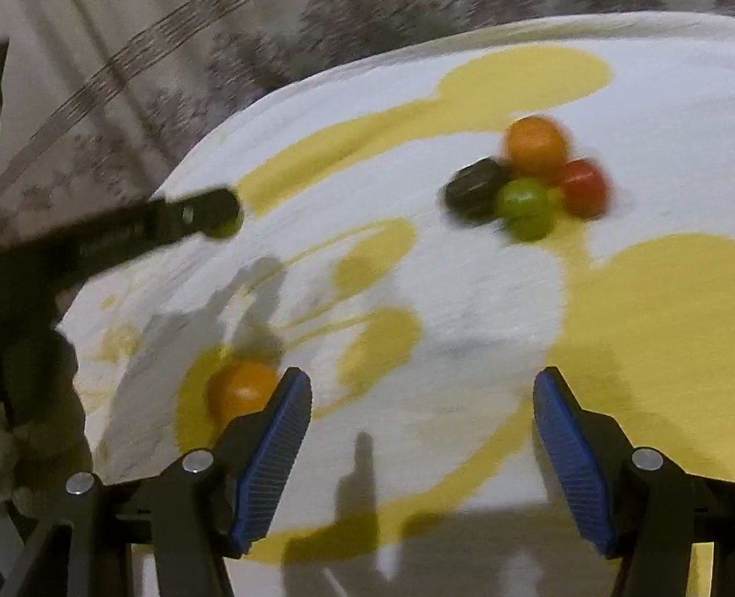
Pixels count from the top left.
What's the depth to the spot at (247, 125)? No need to be exact.
Approximately 18 inches.

Is the distance from the camera to the spot at (88, 272) greater than the distance to the spot at (267, 10)? Return a boolean.
False

what depth is the spot at (341, 588) at
No need to be exact.
Approximately 5 inches.

which is deeper the spot at (627, 497) or the spot at (698, 61)
The spot at (698, 61).

